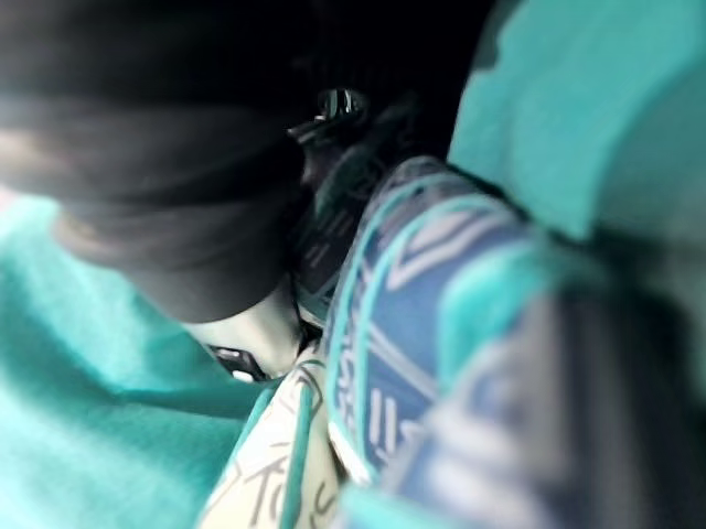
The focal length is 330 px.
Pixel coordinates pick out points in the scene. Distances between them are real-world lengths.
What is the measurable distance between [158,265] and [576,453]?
2.92 inches

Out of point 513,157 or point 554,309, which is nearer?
point 554,309

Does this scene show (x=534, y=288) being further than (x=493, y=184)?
No

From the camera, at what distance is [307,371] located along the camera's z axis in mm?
67

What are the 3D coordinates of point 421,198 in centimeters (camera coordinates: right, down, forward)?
(1.3, -1.3, 5.5)

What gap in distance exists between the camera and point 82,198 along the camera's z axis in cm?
5.6

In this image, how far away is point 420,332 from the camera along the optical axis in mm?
47

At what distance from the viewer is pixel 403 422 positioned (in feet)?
0.163

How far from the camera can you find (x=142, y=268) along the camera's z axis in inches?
2.76

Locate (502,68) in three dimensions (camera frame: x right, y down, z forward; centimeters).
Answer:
(2.8, -3.7, 5.8)

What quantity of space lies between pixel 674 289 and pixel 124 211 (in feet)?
0.290

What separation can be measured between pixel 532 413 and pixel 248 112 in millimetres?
60

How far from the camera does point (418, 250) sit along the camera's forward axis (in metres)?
0.049

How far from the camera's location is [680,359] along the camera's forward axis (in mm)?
45

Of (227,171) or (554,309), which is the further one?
(227,171)

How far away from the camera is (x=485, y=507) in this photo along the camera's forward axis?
0.040 metres

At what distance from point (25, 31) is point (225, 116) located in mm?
26
